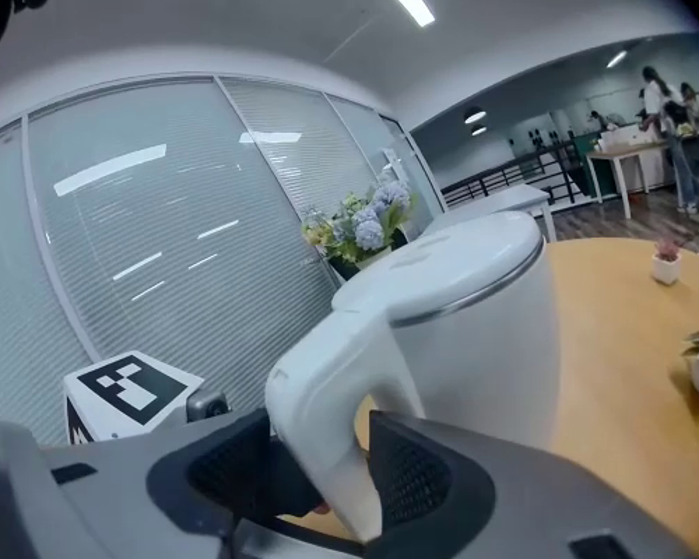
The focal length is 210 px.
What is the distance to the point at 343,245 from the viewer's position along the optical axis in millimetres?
344

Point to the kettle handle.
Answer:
(337, 408)

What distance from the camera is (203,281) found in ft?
2.23

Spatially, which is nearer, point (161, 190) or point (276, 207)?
point (161, 190)

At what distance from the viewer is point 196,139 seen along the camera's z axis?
0.76m

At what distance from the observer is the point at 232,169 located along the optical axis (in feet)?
2.84

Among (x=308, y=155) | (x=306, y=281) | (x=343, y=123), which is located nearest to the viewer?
(x=306, y=281)

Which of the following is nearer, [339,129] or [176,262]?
[176,262]

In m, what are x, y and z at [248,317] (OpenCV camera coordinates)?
(-0.406, 0.150, 0.774)

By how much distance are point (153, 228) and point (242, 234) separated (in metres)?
0.36

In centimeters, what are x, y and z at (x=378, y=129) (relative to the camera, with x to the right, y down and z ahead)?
(36.3, -173.3, 222.3)

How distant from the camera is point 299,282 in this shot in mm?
999

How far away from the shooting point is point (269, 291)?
87.2 cm

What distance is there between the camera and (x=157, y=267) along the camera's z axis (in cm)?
56.6

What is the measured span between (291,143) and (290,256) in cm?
76.9

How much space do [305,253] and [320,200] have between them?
1.269ft

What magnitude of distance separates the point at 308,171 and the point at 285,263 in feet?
2.12

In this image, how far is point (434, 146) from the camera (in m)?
3.89
